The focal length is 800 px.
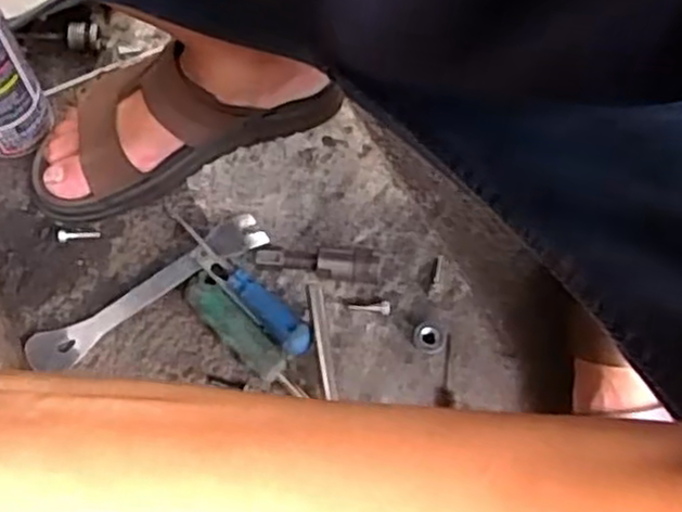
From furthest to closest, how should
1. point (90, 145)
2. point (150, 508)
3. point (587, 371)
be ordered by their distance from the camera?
1. point (90, 145)
2. point (587, 371)
3. point (150, 508)

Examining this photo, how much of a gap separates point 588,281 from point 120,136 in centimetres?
39.0

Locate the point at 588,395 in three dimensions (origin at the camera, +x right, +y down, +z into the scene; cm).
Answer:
(16.4, 9.2, 53.9)

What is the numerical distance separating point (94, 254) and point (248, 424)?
18.80 inches

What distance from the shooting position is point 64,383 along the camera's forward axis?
170mm

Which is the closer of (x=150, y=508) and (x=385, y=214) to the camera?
(x=150, y=508)

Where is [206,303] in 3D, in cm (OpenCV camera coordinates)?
(-9.9, 3.5, 58.2)

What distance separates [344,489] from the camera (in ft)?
0.51

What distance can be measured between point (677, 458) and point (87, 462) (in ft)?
0.40

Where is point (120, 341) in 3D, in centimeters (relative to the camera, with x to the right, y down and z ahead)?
(-16.3, 6.3, 58.5)

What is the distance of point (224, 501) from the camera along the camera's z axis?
0.15 metres

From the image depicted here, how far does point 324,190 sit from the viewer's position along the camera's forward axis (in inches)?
25.21

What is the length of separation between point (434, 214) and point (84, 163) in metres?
0.27

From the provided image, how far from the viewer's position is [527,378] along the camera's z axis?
59.0cm

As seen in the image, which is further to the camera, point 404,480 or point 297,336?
point 297,336

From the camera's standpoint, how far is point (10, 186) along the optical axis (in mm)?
631

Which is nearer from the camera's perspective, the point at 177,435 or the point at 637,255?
the point at 177,435

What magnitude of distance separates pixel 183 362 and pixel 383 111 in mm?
279

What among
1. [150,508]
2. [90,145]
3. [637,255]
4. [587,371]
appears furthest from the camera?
[90,145]

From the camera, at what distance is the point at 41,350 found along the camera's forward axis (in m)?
0.57

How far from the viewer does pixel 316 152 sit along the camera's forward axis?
651 mm

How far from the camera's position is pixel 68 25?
2.167 feet

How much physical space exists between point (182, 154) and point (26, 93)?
0.12 meters
